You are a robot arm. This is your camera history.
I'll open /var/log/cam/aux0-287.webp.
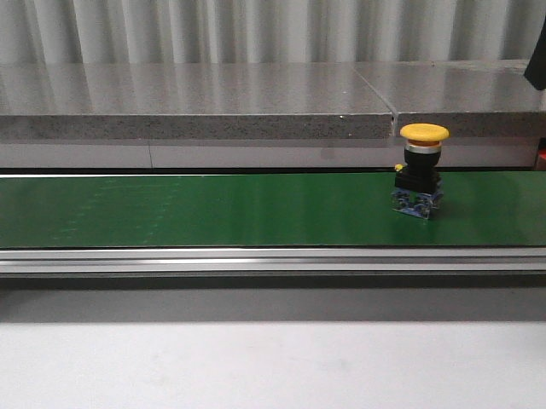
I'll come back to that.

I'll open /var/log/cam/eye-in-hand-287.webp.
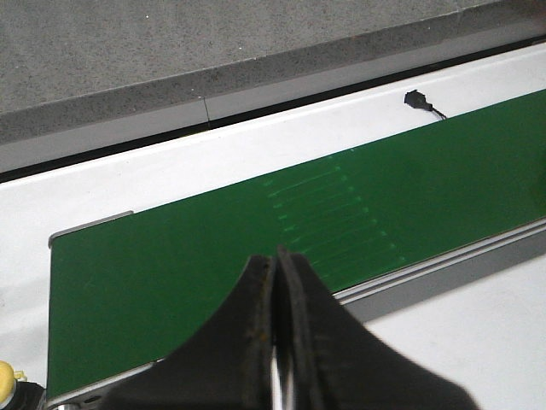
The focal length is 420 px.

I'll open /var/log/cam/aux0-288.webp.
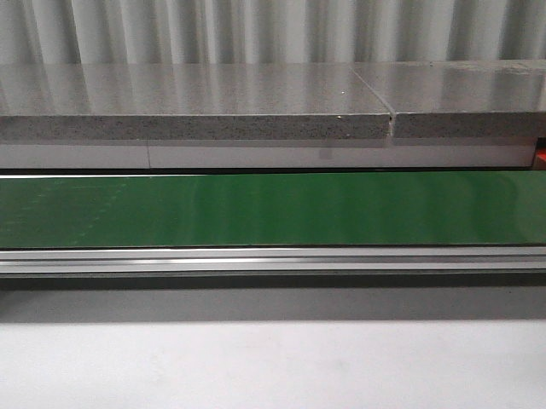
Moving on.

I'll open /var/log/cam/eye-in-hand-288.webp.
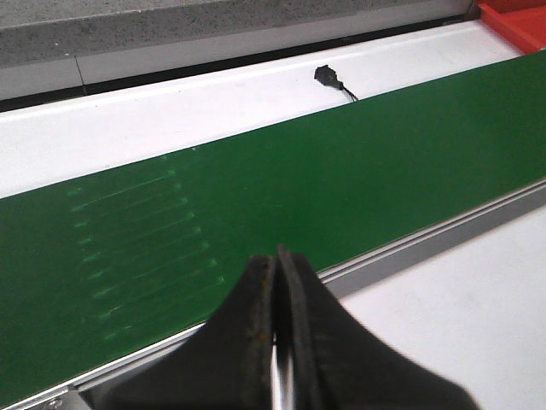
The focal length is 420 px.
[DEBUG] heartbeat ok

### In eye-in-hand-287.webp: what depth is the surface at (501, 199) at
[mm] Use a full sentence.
From the look of it, the surface at (501, 199) is 379mm from the camera.

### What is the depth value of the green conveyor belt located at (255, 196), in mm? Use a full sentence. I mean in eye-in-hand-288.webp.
Looking through the camera, the green conveyor belt located at (255, 196) is about 329mm away.

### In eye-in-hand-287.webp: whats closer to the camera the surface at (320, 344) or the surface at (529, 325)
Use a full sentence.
Comparing the surface at (320, 344) with the surface at (529, 325), the nearer to the camera is the surface at (320, 344).

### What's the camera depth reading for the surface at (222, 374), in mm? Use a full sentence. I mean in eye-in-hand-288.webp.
Relative to the camera, the surface at (222, 374) sits at a depth of 63mm.

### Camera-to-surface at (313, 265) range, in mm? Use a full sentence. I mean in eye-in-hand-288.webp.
Relative to the camera, the surface at (313, 265) sits at a depth of 296mm.

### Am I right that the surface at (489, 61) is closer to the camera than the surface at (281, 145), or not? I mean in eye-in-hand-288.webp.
No.

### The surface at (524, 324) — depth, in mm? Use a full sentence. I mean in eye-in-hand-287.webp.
Looking through the camera, the surface at (524, 324) is about 370mm away.

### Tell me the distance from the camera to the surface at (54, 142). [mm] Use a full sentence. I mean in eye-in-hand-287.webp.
In camera coordinates, the surface at (54, 142) has a depth of 539mm.

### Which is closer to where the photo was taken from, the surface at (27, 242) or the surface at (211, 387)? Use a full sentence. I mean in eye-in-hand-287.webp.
When the surface at (27, 242) and the surface at (211, 387) are compared by distance to the camera, the closer is the surface at (211, 387).

